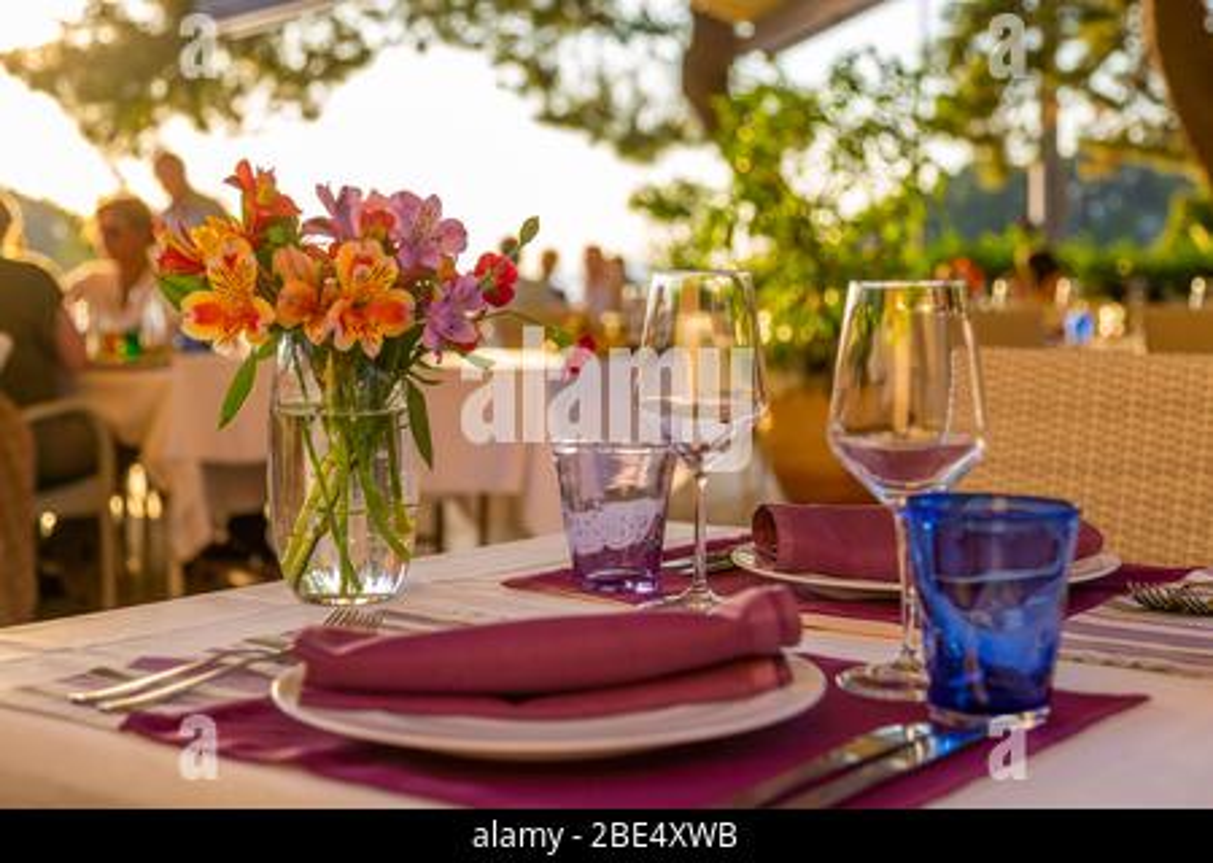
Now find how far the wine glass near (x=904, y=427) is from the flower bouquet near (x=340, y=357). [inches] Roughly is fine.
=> I'd say 15 inches.
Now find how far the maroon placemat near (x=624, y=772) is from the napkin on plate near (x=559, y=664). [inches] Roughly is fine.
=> I'd say 3 inches.
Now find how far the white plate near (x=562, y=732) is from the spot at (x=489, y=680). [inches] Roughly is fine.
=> I'd say 2 inches.
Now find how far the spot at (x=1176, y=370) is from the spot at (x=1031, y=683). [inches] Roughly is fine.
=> I'd say 42 inches.
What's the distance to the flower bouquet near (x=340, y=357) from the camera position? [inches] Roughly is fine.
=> It's 69 inches away.
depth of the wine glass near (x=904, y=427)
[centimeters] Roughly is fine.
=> It's 155 centimeters away.
